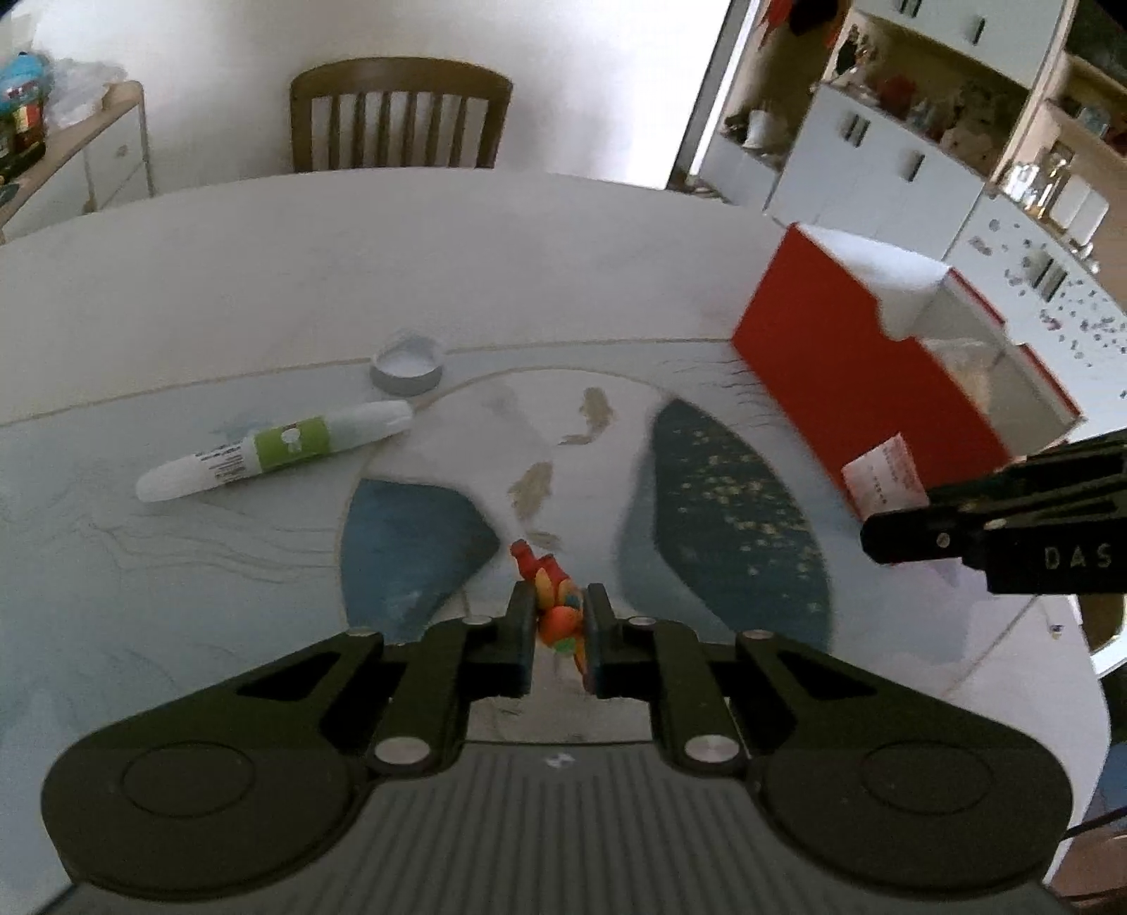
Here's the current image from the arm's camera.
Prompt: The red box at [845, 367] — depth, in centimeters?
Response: 26.9 centimeters

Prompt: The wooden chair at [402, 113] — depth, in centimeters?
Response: 85.0 centimeters

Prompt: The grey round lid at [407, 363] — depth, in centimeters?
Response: 26.9 centimeters

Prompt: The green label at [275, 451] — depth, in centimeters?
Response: 20.9 centimeters

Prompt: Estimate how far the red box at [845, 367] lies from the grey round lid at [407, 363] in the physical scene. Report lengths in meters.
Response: 0.245 meters

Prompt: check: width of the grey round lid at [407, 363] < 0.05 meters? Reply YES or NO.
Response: YES

